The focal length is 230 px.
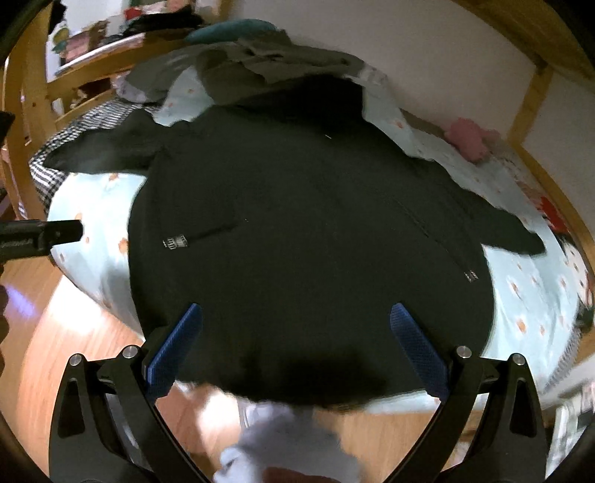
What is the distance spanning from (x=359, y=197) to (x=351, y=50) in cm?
114.7

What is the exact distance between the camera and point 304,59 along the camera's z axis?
52.4cm

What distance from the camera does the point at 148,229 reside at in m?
0.250

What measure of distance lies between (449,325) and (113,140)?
71.7cm

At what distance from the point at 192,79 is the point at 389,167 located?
66.5 cm

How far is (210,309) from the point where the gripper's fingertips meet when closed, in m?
0.153

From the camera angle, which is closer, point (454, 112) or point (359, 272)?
point (359, 272)

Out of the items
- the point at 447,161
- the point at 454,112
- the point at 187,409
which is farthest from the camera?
the point at 454,112

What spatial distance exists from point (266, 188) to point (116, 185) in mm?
281

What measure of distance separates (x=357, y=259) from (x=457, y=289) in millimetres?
187

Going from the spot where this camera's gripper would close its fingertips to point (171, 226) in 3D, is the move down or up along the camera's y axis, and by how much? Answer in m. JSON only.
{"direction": "up", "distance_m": 0.055}

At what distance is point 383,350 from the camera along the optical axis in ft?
0.844

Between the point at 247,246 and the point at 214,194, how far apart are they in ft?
0.321

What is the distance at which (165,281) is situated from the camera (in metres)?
0.237

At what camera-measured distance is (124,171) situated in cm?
32.2

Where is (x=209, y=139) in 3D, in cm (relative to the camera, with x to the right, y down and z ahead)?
(-16.1, -18.8, 37.5)

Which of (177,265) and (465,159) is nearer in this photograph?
(177,265)

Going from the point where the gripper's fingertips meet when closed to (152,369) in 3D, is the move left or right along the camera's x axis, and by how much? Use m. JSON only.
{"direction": "left", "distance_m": 0.053}

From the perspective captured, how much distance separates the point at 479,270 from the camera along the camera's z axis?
314 millimetres

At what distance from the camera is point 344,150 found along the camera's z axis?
0.480 metres

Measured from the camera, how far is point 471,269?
314 millimetres

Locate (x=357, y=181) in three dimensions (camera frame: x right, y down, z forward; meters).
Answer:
(0.119, -0.114, 0.414)

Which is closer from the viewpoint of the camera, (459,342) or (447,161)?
(459,342)

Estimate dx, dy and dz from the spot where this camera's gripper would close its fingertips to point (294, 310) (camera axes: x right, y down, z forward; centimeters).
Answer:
(-0.2, 4.4, 12.6)

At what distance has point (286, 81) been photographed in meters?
0.481

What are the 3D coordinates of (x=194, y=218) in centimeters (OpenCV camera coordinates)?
(-13.3, -2.9, 27.9)

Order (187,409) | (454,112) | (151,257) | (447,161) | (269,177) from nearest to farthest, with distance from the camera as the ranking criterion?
(151,257) → (269,177) → (187,409) → (447,161) → (454,112)
